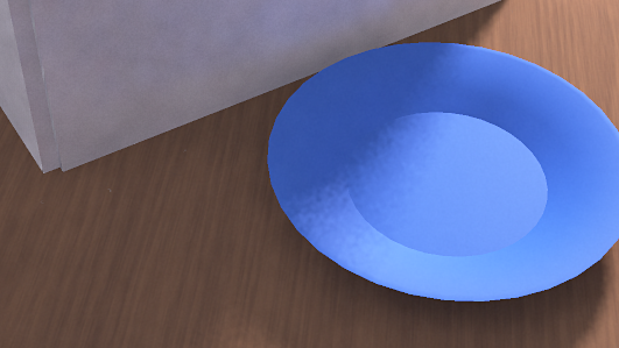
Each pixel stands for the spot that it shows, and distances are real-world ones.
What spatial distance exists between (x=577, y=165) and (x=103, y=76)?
21.2cm

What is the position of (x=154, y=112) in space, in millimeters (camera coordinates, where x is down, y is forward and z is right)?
(-28, 497, -71)

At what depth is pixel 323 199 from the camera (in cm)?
46.5

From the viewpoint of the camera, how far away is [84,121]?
1.566ft

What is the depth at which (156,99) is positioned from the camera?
19.40 inches

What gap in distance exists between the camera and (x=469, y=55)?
1.726ft

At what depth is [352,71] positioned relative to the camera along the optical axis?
517mm

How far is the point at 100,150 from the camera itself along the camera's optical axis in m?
0.49

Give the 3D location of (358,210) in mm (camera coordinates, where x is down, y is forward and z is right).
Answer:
(16, 471, 21)

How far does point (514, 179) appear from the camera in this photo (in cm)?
48.6

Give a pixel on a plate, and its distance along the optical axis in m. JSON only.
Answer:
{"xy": [451, 171], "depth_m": 0.488}

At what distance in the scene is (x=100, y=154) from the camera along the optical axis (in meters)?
0.49
